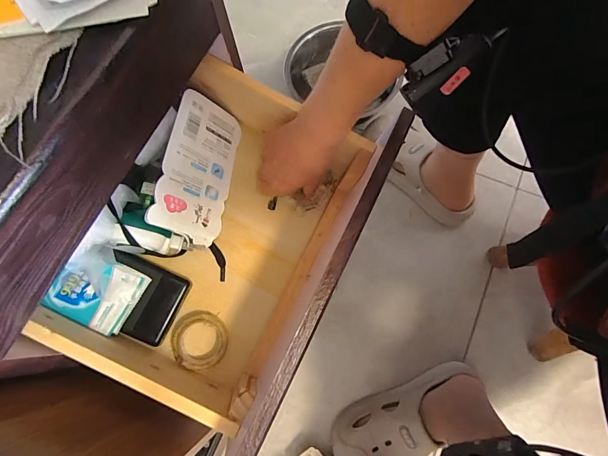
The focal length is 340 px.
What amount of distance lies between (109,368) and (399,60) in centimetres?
35.3

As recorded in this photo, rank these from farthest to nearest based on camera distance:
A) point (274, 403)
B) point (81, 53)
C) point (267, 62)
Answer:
point (267, 62)
point (274, 403)
point (81, 53)

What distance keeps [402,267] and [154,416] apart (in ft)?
1.451

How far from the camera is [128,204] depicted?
364 mm

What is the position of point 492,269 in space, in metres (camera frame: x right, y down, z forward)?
(0.329, 0.073, 0.588)

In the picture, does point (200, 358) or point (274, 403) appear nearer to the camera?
point (274, 403)

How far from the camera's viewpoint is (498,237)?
1.968 ft

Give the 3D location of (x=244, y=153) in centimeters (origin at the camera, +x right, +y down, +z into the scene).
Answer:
(-7.9, -9.9, 44.8)

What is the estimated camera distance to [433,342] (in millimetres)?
567

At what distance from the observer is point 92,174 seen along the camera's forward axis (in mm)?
257

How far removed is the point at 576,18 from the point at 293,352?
1.283ft

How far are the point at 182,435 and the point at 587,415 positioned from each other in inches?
23.21

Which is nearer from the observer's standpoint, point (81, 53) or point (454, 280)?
point (81, 53)

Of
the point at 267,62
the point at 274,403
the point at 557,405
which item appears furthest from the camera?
the point at 267,62

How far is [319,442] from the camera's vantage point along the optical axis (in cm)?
52.9

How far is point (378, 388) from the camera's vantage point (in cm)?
54.4

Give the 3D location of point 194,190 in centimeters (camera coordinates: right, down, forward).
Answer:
(-12.8, -4.4, 39.7)

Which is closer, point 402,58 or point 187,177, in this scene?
point 402,58

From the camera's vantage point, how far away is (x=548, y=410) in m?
0.527

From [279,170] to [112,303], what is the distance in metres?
0.226

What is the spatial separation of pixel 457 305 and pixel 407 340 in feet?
0.350

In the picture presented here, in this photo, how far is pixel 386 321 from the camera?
583mm

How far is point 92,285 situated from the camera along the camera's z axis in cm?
35.5
